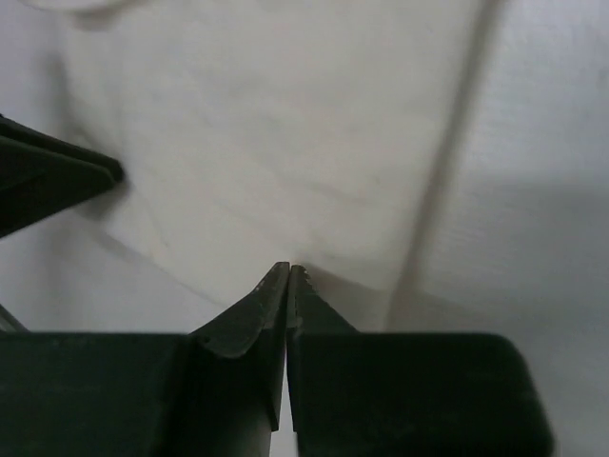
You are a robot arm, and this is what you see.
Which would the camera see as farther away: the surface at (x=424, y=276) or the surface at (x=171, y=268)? The surface at (x=171, y=268)
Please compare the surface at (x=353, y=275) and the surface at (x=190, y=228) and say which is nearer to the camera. The surface at (x=353, y=275)
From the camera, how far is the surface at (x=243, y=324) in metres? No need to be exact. 0.09 metres
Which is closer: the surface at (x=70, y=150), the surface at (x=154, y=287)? The surface at (x=70, y=150)
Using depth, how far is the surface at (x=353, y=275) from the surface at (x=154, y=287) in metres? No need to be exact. 0.17 metres
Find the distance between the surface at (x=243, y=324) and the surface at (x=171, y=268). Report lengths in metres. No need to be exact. 0.18 metres
